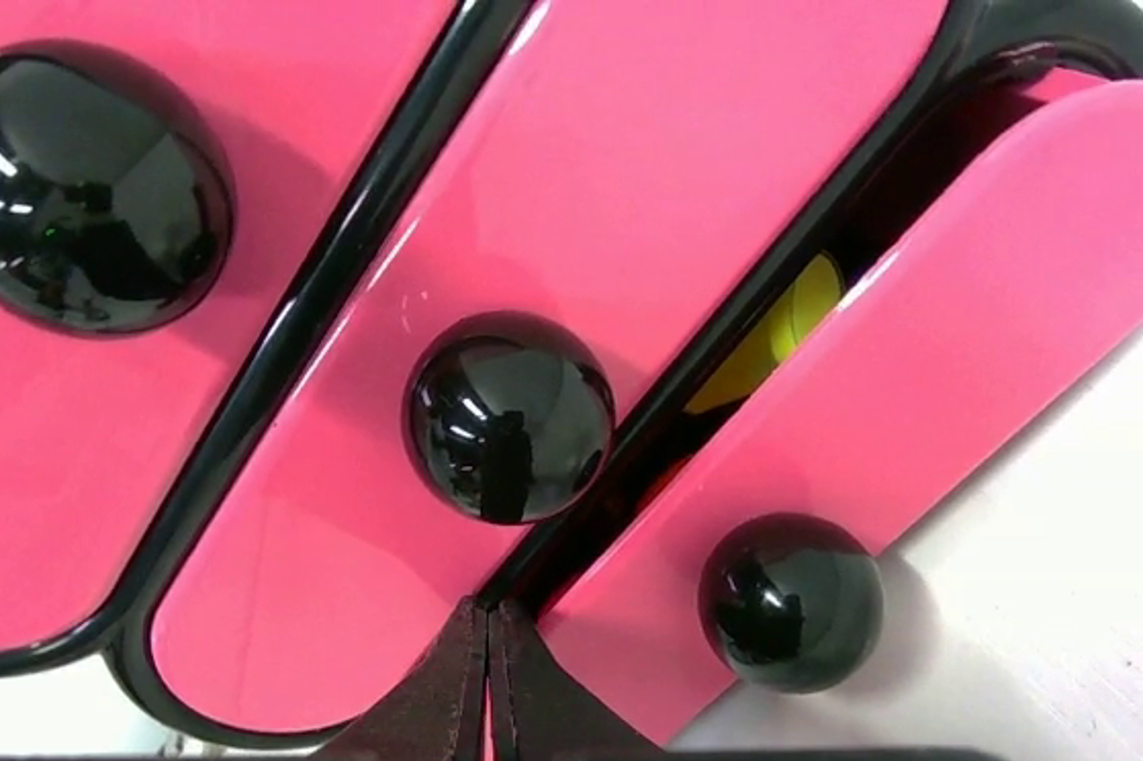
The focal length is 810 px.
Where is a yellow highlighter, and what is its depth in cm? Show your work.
Pixel: (812, 295)
Edge pixels: (711, 408), (836, 268)
Size in pixels = √((836 - 711)² + (408 - 268)²) = 188 px
Actual size ≈ 3.1 cm
Distance from the camera = focal length × actual size / size in pixels = 810 × 3.1 / 188 = 13.4 cm
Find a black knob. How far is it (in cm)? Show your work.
Pixel: (76, 193)
Edge pixels: (78, 46), (78, 330)
Size in pixels = 330 - 46 = 284 px
Actual size ≈ 2.9 cm
Distance from the camera = focal length × actual size / size in pixels = 810 × 2.9 / 284 = 8.3 cm
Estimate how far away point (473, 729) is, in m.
0.088
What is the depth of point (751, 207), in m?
0.119
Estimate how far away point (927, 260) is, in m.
0.120
